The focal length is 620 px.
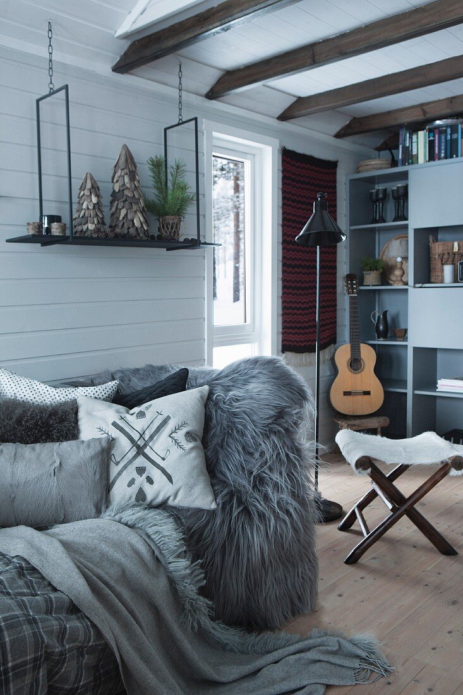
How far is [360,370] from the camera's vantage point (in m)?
4.25

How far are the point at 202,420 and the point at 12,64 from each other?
1725 mm

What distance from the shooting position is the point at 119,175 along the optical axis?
2.88m

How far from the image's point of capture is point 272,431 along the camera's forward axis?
2209mm

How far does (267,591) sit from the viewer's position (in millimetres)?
2107

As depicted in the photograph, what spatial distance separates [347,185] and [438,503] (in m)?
2.42

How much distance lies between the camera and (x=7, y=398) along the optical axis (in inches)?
88.8

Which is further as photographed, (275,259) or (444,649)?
(275,259)

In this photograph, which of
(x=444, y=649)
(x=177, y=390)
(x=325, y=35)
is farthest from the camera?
(x=325, y=35)

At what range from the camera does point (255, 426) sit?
7.27 ft

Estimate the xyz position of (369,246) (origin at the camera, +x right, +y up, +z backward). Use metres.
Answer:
(1.09, 0.80, -4.88)

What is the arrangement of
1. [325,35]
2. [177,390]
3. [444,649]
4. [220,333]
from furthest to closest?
[220,333], [325,35], [177,390], [444,649]

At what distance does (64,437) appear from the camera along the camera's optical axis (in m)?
2.17

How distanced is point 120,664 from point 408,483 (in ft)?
8.33

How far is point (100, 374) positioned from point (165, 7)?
5.21 feet

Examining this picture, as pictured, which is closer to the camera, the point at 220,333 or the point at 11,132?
the point at 11,132

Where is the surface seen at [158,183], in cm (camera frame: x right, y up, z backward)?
(-37, 83, -311)

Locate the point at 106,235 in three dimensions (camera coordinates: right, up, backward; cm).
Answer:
(-57, 51, -282)

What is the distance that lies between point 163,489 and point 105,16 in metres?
2.05

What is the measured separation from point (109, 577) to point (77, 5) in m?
2.28

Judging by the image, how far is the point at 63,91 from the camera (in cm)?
276

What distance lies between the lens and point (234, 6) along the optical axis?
2479mm

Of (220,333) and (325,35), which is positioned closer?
(325,35)
